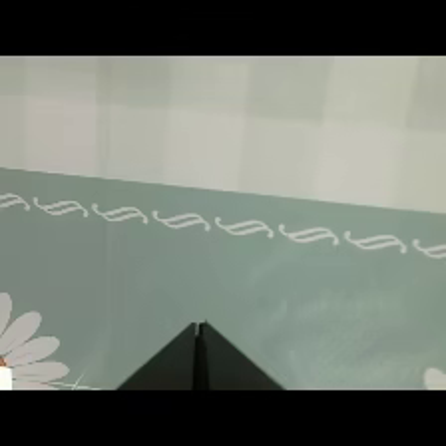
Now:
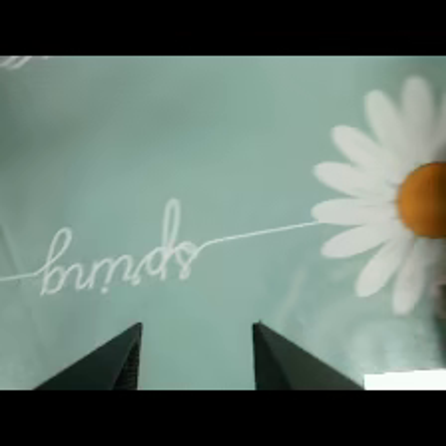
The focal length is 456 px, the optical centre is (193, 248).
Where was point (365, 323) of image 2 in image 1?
out of view
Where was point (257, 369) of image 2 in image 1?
on the gripper
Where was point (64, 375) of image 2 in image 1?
on the gripper
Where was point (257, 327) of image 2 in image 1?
on the gripper
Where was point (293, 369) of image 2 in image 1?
on the gripper
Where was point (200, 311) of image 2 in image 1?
out of view
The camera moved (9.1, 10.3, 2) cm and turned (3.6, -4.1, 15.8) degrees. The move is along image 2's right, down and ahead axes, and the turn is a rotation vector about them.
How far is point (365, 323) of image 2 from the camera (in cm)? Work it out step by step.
Same point in image 1: out of view, so can't triangulate
Estimated depth ~ 26.4 cm
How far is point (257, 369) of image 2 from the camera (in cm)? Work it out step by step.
Same point in image 1: it moves with the camera, so can't triangulate
Estimated depth ~ 18.5 cm
